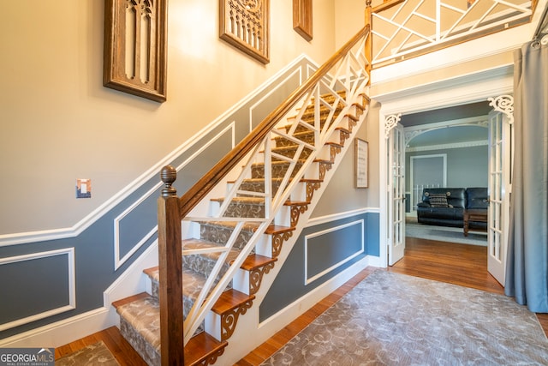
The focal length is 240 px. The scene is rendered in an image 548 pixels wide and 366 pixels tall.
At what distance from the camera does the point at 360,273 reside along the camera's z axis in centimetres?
300

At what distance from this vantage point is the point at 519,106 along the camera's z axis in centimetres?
216

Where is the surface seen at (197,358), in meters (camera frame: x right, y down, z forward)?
(-0.39, 0.90, 1.24)

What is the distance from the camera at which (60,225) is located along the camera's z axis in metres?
1.60

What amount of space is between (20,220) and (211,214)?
132cm

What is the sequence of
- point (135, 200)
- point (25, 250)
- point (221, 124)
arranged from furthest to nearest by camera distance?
1. point (221, 124)
2. point (135, 200)
3. point (25, 250)

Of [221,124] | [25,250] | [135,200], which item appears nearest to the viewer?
[25,250]

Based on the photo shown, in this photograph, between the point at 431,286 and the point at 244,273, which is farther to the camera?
the point at 431,286

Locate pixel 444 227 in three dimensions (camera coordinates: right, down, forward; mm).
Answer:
(4343, 1132, 6133)

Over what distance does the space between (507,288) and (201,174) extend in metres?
3.15

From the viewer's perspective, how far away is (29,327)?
4.91 feet

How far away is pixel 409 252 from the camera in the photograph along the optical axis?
13.0 ft

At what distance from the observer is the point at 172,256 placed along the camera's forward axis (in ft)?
3.58

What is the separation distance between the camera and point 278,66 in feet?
10.9

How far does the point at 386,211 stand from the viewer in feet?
10.5

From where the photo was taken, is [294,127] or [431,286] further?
[431,286]

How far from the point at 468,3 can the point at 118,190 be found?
4.90 metres

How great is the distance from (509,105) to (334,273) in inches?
95.9

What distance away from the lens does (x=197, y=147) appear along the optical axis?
2295mm

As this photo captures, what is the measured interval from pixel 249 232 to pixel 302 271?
26.1 inches

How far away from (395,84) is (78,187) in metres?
3.34

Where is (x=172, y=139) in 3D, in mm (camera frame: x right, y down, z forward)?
(-900, -387, 2141)

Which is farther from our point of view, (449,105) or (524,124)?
(449,105)
